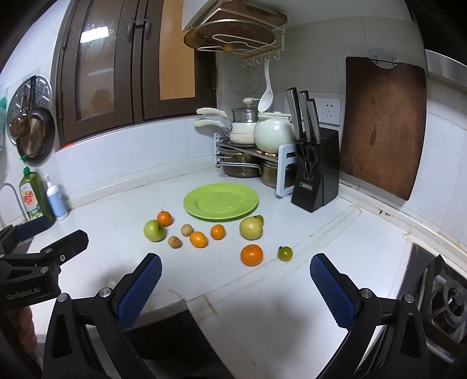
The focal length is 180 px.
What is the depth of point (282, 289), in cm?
27.0
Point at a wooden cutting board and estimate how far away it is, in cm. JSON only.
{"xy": [383, 136], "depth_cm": 35.2}
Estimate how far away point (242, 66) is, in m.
0.63
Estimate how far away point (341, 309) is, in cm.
6.4
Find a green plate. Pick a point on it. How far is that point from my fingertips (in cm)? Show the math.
Where the fingertips would meet: at (237, 249), depth ~ 12.9 cm
Green plate: at (216, 200), depth ~ 54.8 cm
Ahead = object depth - fingertip depth = 54.8 - 12.9 = 41.9 cm
Right of the fingertips ~ -6.2 cm
Down from the fingertips ~ -3.4 cm
Total distance = sqrt(ahead**2 + right**2 + down**2) = sqrt(41.9**2 + (-6.2)**2 + (-3.4)**2) = 42.5 cm
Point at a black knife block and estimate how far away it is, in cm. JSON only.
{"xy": [315, 190], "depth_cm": 45.4}
